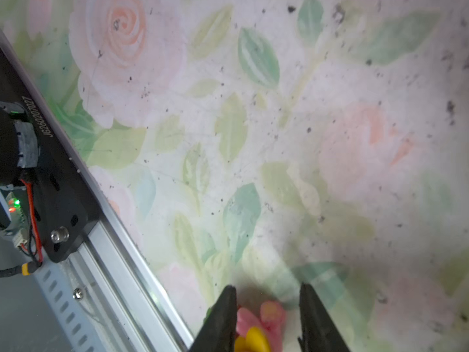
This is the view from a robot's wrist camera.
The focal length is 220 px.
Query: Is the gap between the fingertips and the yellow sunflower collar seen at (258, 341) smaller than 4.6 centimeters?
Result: Yes
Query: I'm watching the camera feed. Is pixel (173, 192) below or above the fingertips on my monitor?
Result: Above
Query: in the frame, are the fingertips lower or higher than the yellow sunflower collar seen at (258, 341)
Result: Higher
